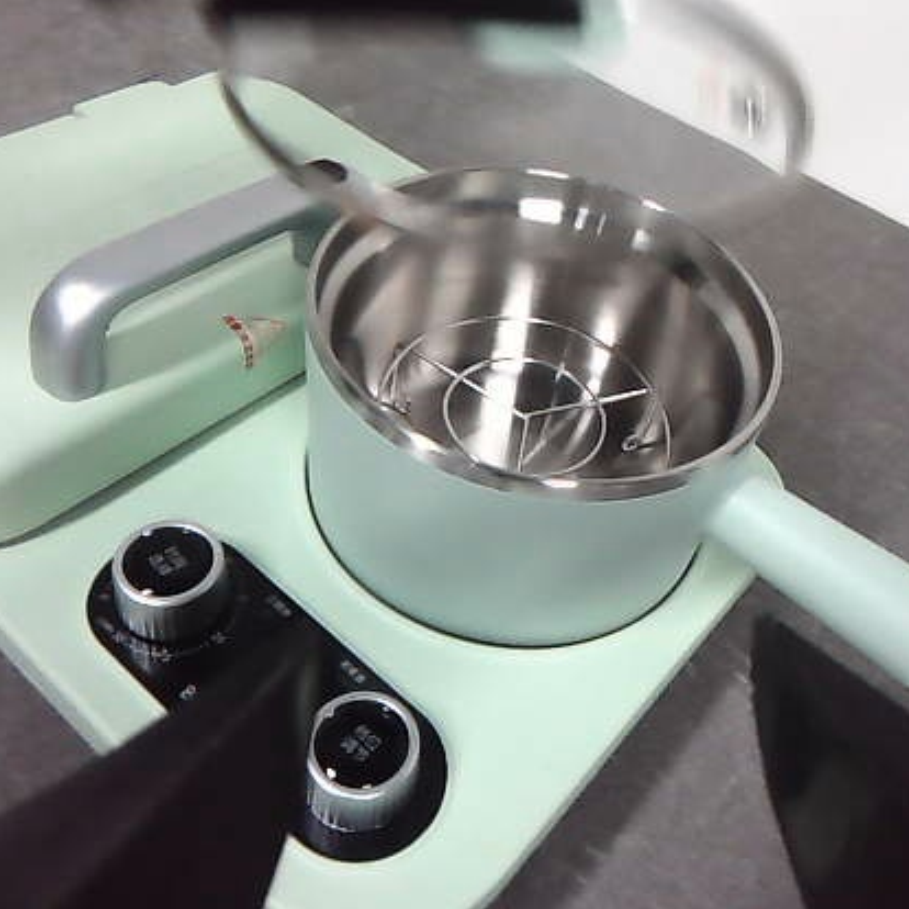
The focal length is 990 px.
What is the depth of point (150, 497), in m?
0.346
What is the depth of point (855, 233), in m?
0.656
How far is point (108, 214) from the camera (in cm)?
39.7
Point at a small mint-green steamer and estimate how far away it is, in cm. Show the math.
Position in the image: (547, 374)
Endpoints: (623, 623), (667, 211)
Size in pixels = √((667 - 623)² + (623 - 211)²) = 414 px
Physical size ≈ 14.7 cm
Distance from the camera = focal length × physical size / size in pixels = 990 × 14.7 / 414 = 35.2 cm
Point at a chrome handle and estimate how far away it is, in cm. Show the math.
Position in the image: (73, 310)
Endpoints: (31, 366), (283, 182)
Size in pixels = √((283 - 31)² + (366 - 182)²) = 312 px
Physical size ≈ 10.8 cm
Distance from the camera = focal length × physical size / size in pixels = 990 × 10.8 / 312 = 34.3 cm
